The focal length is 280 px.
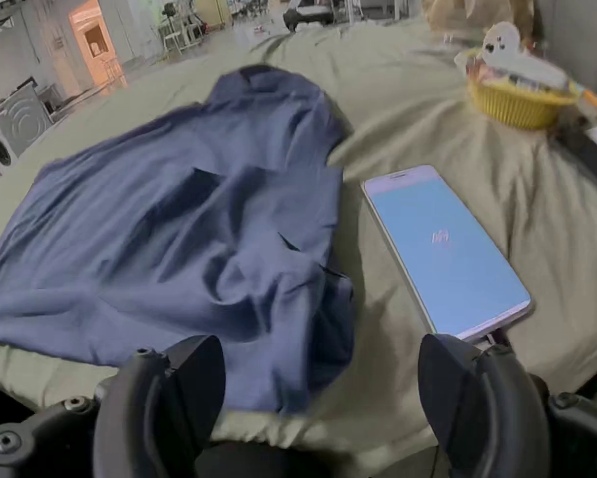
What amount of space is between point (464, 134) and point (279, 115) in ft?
0.76

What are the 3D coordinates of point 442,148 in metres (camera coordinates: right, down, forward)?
(0.146, -0.091, 0.250)

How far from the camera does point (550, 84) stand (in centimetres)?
20.0

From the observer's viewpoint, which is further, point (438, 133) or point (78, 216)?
point (78, 216)

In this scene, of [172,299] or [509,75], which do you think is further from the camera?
[509,75]

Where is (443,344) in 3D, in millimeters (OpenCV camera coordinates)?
(52, 40, 89)

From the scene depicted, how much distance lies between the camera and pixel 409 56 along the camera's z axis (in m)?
0.45

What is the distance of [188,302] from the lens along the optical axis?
0.17 metres

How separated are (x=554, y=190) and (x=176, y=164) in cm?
42.3

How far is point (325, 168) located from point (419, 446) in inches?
9.08

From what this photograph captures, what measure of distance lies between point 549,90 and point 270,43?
808mm

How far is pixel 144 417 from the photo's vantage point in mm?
56

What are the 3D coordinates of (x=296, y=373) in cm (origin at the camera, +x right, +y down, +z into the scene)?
(-0.2, 6.7, 13.0)

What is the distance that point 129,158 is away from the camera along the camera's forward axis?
0.38 metres

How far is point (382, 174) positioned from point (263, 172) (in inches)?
4.41

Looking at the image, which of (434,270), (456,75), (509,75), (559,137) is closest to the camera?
(434,270)

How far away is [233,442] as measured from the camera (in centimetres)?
13.4

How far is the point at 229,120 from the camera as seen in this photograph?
1.193ft

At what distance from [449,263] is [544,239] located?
0.09m

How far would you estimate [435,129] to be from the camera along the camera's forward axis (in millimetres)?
273

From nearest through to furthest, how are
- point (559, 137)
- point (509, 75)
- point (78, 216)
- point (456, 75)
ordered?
point (559, 137)
point (509, 75)
point (78, 216)
point (456, 75)

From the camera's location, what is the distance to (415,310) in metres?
0.16

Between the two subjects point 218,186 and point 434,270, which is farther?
point 218,186
